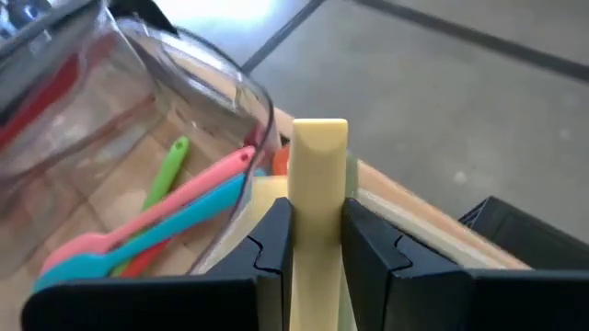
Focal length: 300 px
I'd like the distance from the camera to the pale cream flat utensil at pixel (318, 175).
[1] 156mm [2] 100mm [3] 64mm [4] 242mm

2

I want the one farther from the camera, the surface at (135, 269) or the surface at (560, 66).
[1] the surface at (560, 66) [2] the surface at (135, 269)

1

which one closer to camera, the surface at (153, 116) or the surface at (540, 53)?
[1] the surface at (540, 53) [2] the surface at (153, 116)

2

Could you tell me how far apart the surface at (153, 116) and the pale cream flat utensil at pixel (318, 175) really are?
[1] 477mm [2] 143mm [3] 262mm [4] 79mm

3

